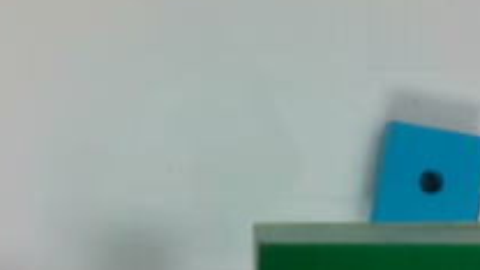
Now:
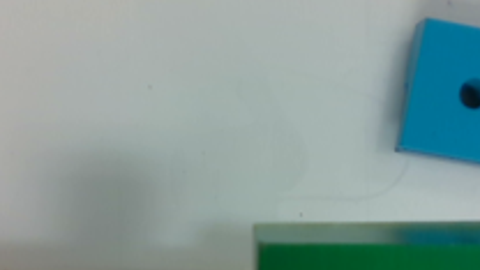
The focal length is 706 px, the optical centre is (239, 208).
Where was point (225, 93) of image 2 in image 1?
[231, 177]
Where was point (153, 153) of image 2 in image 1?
[173, 225]
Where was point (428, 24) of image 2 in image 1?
[393, 125]
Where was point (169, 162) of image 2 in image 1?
[186, 233]
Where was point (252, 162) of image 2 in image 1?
[253, 233]
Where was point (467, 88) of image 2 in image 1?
[425, 177]
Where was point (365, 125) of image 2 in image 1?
[345, 203]
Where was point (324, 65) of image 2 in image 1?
[311, 154]
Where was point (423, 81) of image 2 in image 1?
[390, 171]
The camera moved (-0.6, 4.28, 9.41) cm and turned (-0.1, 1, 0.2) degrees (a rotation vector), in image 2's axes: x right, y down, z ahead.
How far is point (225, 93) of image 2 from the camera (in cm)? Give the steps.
In image 1: (231, 177)
Lens distortion: small
Corrected for the turn = (231, 177) rotated by (0.1, -1, -0.2) degrees = (219, 176)
Shift in y = 176 - 93 = 83 px
Pixels from centre = 176 - 208 = -32 px
Depth = (focal length * move down - pixels from centre * move ahead) / shift = (706 * 4.28 - (-32) * 9.41) / 83 = (3021.68 - (-301.12)) / 83 = 3322.8 / 83 = 40.0 cm
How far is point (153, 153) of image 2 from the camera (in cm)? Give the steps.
In image 1: (173, 225)
Lens distortion: small
Corrected for the turn = (173, 225) rotated by (0.1, -1, -0.2) degrees = (161, 224)
Shift in y = 224 - 153 = 71 px
Pixels from centre = 224 - 208 = 16 px
Depth = (focal length * move down - pixels from centre * move ahead) / shift = (706 * 4.28 - 16 * 9.41) / 71 = (3021.68 - 150.56) / 71 = 2871.12 / 71 = 40.4 cm
